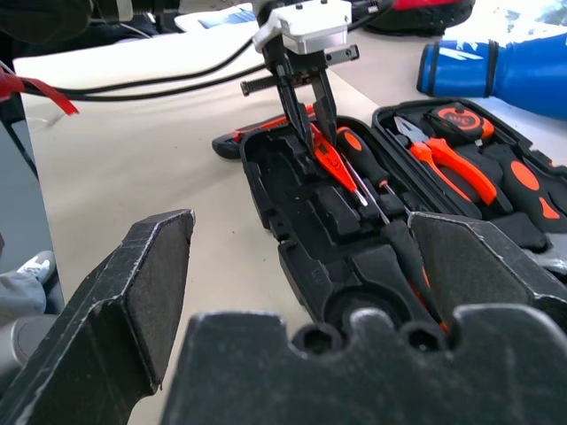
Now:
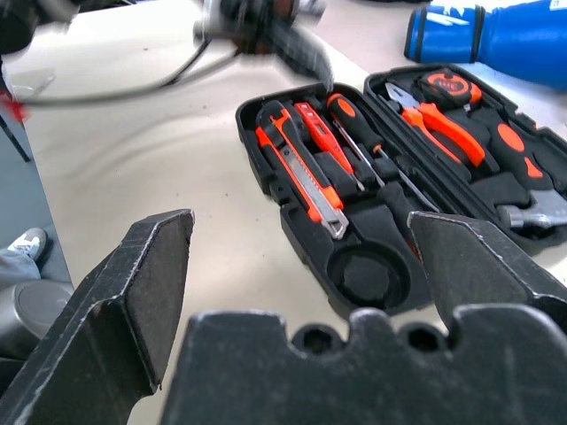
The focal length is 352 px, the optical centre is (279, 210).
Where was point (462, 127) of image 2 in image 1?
[473, 164]
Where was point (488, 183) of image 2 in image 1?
[500, 224]
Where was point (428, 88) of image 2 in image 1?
[438, 122]
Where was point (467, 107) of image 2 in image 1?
[478, 143]
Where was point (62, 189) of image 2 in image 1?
[64, 216]
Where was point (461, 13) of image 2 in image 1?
[474, 48]
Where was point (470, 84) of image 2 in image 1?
[482, 119]
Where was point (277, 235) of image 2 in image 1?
[276, 275]
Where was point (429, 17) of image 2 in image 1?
[441, 51]
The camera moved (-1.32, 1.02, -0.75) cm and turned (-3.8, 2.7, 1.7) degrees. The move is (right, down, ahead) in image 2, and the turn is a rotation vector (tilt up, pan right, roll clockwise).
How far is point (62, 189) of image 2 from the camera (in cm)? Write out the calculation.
Match in image 1: (64, 216)
Lens distortion: small
Without the rotation = (64, 216) rotated by (3.8, -2.7, -1.7) degrees = (40, 199)
Shift in x = 40 - 62 = -22 px
Pixels from centre = 40 - 279 = -239 px
Depth = (focal length * move right - pixels from centre * move ahead) / shift = (352 * (-1.32) - (-239) * (-0.75)) / (-22) = (-464.64 - 179.25) / (-22) = -643.89 / (-22) = 29.3 cm
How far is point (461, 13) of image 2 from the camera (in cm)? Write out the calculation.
Match in image 1: (474, 48)
Lens distortion: small
Without the rotation = (474, 48) rotated by (3.8, -2.7, -1.7) degrees = (454, 18)
Shift in x = 454 - 461 = -7 px, too small to triangulate
Estimated depth: about 40.9 cm
